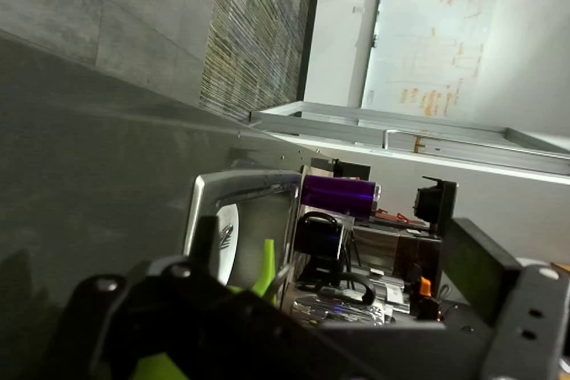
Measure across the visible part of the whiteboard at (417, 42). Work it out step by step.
True size ≈ 117.0 cm
Endpoints: (376, 35), (482, 55)
Apparent size = √((482 − 376)² + (55 − 35)²) = 108 px
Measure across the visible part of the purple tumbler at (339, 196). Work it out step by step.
True size ≈ 7.4 cm
Endpoints: (338, 212), (342, 178)
Apparent size = √((342 − 338)² + (212 − 178)²) = 34 px
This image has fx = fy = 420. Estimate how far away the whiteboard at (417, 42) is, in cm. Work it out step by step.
Depth = focal length × true size ÷ apparent size = 420 × 117.0 ÷ 108 = 455.0 cm
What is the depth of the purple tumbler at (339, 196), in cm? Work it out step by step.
Depth = focal length × true size ÷ apparent size = 420 × 7.4 ÷ 34 = 91.4 cm
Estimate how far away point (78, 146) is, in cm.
18.8
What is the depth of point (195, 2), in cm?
207.1
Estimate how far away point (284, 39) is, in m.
4.040
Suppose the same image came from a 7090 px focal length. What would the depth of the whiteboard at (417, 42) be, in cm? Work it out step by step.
Depth = focal length × true size ÷ apparent size = 7090 × 117.0 ÷ 108 = 7680.8 cm
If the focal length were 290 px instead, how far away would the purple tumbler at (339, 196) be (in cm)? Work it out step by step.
Depth = focal length × true size ÷ apparent size = 290 × 7.4 ÷ 34 = 63.1 cm
